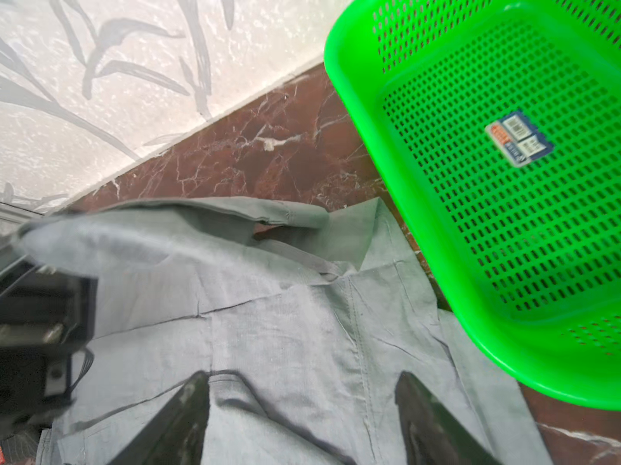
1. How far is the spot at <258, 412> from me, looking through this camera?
29.8 centimetres
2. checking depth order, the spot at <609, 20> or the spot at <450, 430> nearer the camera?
The spot at <450, 430>
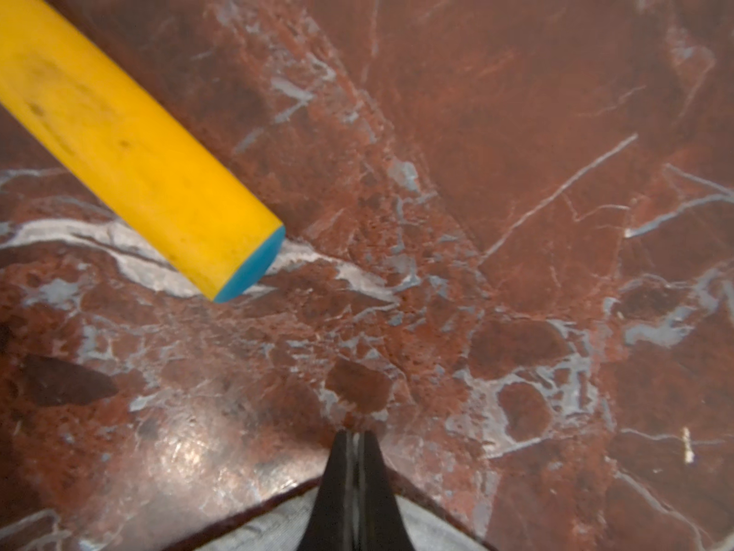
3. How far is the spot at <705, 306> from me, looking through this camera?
10.3 centimetres
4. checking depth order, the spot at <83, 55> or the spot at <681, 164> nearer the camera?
The spot at <83, 55>
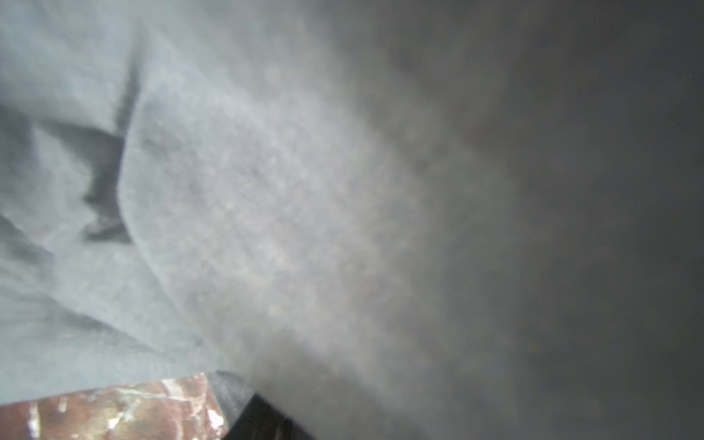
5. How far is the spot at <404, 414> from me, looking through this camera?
7.5 centimetres
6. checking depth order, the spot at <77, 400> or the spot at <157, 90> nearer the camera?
The spot at <157, 90>
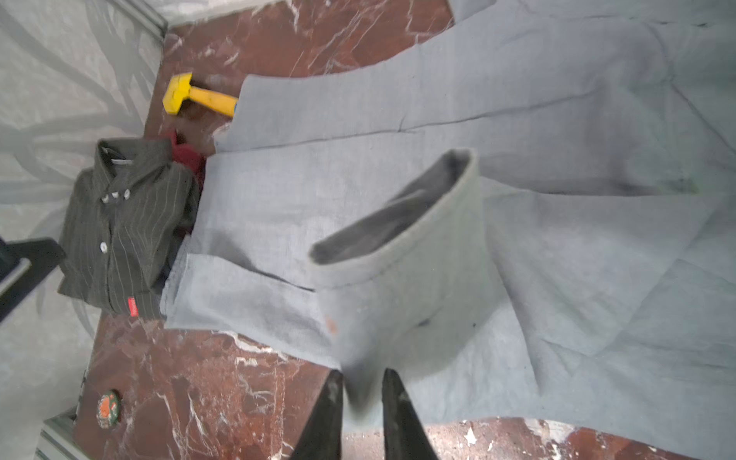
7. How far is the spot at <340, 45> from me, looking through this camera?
35.4 centimetres
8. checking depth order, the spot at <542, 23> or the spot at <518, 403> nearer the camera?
The spot at <518, 403>
